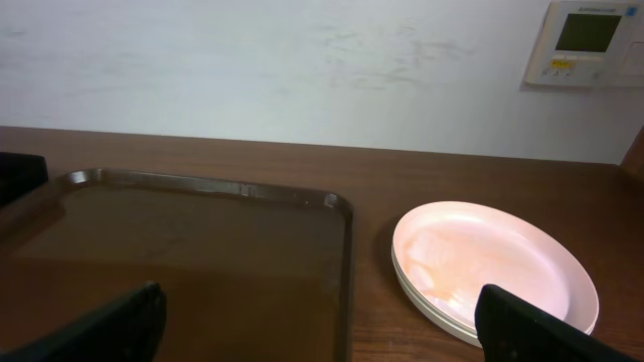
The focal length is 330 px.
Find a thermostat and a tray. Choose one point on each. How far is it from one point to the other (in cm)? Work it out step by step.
Thermostat: at (586, 41), depth ≈ 50.0 cm
Tray: at (202, 262), depth ≈ 33.7 cm
Gap across the image ≈ 61.1 cm
Depth gap = 50.0 - 33.7 = 16.3 cm
Total distance = √(gap across the image² + depth gap²) = √(61.1² + 16.3²) = 63.2 cm
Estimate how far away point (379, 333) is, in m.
0.28
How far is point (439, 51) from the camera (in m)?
0.53
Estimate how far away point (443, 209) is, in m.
0.40
